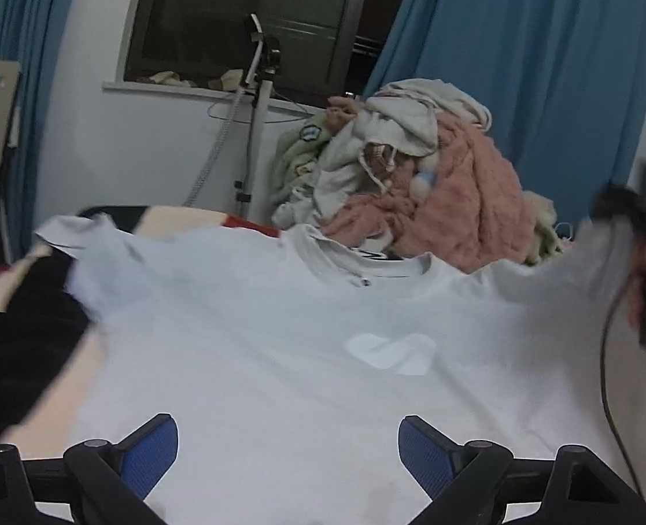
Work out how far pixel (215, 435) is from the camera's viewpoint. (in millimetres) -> 282 mm.
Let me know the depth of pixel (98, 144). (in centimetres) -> 160.9 cm.
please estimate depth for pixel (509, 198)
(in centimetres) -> 126.5 cm.
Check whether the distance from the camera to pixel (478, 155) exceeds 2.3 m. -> No.
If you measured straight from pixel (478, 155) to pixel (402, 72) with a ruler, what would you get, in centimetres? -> 59.3 cm.
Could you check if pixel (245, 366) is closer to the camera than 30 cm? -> No.
